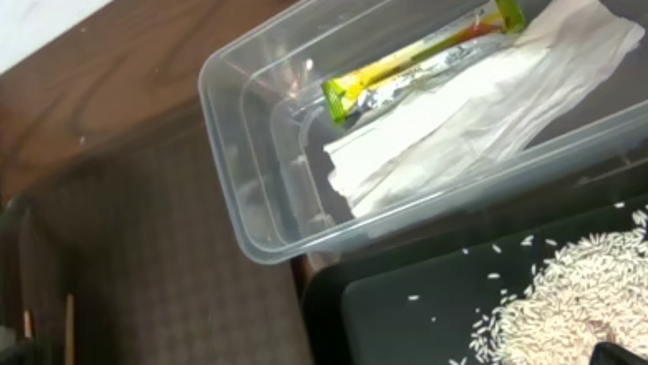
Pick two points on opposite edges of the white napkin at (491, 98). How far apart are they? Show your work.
Actual size ~ 19.3 cm
Edges: (348, 202), (609, 14)
Size in the image = sqrt((609 - 348)**2 + (202 - 14)**2) = 322 px
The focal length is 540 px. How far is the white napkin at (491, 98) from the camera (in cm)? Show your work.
Distance = focal length * actual size / size in the image = 540 * 19.3 / 322 = 32.4 cm
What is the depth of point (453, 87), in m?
0.334
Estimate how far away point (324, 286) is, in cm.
36.9
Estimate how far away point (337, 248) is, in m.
0.356
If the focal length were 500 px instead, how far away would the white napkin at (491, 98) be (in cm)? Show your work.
Distance = focal length * actual size / size in the image = 500 * 19.3 / 322 = 30.0 cm
